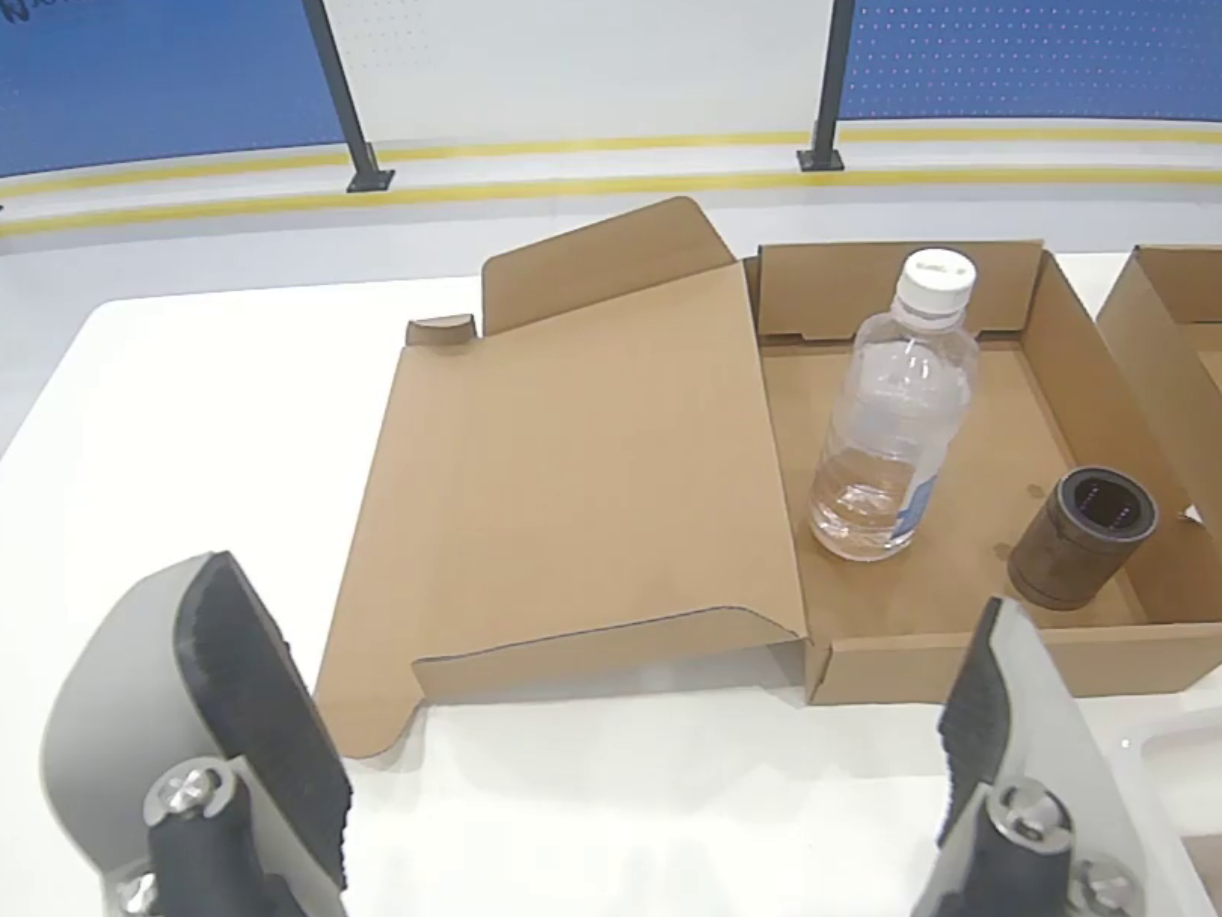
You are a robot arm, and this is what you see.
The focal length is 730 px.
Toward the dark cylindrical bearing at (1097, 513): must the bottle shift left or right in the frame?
right
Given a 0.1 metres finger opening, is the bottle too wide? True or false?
false
